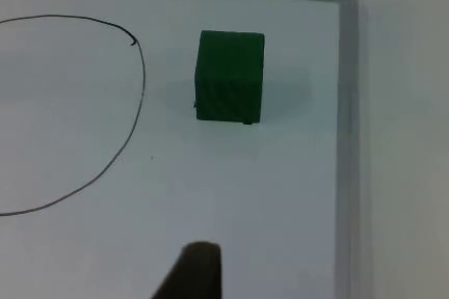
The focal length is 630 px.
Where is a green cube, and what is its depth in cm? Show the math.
Location: (230, 78)
Edge pixels: (226, 121), (231, 33)
Apparent span = sqrt((231 - 226)^2 + (121 - 33)^2) = 88 px
Real span: about 6.7 cm
Depth = focal length * real span / apparent span = 630 * 6.7 / 88 = 48.0 cm
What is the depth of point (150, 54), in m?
0.538
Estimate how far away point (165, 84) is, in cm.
51.4
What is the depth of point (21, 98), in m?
0.503
